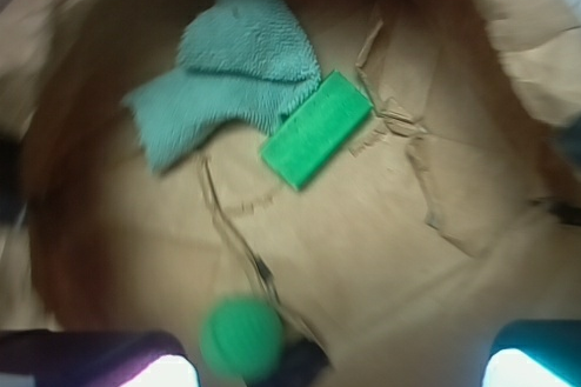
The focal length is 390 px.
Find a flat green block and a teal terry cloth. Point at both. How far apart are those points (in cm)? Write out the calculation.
Flat green block: at (315, 128), depth ≈ 20.4 cm
Teal terry cloth: at (225, 65), depth ≈ 18.9 cm
Offset across the image ≈ 5.2 cm
Depth offset = 20.4 − 18.9 = 1.5 cm
Straight-line distance = √(offset across the image² + depth offset²) = √(5.2² + 1.5²) = 5.4 cm
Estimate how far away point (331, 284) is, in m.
0.218
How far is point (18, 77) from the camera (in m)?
0.127
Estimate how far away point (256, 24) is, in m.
0.185
